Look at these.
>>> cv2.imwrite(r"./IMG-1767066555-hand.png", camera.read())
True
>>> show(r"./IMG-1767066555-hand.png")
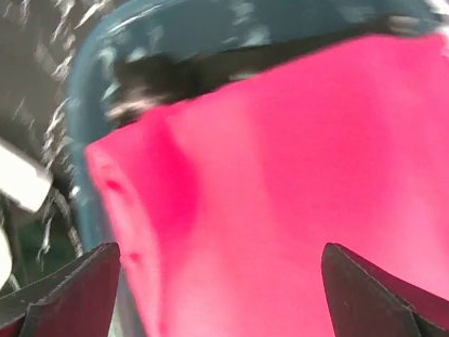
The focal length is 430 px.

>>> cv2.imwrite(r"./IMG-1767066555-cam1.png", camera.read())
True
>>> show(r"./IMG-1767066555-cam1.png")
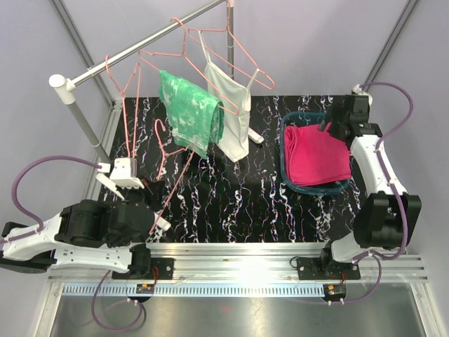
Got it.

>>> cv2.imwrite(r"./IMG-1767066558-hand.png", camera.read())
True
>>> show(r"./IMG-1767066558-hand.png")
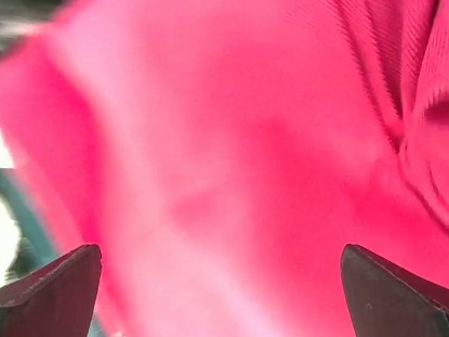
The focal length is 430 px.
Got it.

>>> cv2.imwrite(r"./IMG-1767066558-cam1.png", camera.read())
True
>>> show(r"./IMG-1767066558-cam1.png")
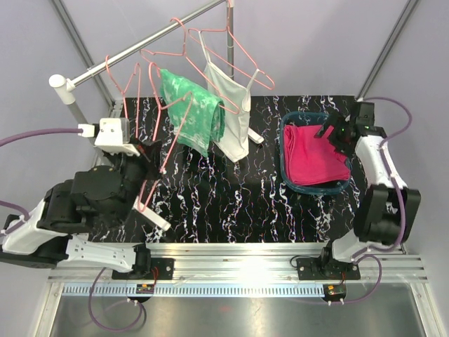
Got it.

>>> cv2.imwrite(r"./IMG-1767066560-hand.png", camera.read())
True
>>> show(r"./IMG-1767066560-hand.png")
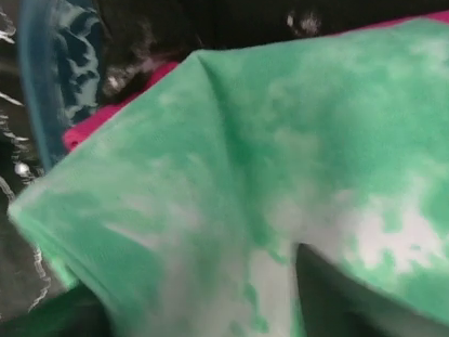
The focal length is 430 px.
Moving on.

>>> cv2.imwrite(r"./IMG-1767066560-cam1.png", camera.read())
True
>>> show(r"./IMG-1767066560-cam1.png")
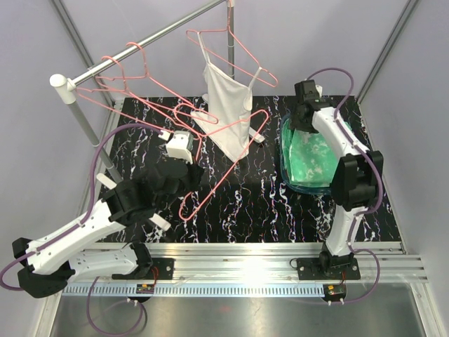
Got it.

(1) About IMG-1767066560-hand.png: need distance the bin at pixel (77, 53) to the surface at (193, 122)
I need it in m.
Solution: 0.155 m
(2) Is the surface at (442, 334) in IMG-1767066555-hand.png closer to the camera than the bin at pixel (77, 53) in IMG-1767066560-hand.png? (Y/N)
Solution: Y
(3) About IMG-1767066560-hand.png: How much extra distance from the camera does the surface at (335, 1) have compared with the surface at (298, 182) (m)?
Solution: 0.056 m
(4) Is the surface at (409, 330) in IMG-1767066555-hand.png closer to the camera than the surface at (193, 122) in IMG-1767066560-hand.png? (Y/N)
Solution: Y
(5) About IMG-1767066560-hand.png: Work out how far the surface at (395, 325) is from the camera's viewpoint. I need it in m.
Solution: 0.075 m
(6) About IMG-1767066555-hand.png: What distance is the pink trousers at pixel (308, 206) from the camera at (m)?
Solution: 0.260 m
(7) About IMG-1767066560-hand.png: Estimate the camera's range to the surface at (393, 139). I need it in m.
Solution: 0.145 m
